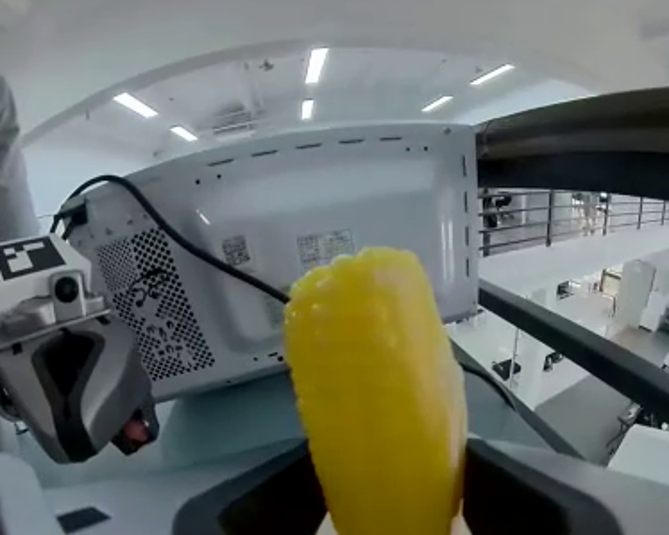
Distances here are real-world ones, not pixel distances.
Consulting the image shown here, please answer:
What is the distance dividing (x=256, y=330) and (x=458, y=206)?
23.8 cm

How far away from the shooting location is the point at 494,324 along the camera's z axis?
11.415 ft

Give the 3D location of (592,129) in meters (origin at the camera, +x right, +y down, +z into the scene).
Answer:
(0.154, -0.095, 0.114)

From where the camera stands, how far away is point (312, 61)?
322.7 centimetres

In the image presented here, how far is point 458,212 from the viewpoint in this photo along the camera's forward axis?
0.854 ft

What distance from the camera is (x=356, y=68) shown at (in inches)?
162.65

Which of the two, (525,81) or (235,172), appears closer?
(235,172)

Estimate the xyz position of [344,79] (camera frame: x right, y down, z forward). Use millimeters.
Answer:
(39, -3326, 4436)

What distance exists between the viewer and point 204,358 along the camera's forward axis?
267 mm

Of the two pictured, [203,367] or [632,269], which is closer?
[203,367]

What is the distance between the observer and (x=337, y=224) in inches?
9.67

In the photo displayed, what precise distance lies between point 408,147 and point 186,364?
30.7cm

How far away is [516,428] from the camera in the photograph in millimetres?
178

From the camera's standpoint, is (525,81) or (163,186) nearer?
(163,186)

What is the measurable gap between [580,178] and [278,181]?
24.0 centimetres

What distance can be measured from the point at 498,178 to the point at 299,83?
5.77m

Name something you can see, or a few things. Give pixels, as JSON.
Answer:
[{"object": "corn cob", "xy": [376, 426]}]

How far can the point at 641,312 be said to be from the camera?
3.39m
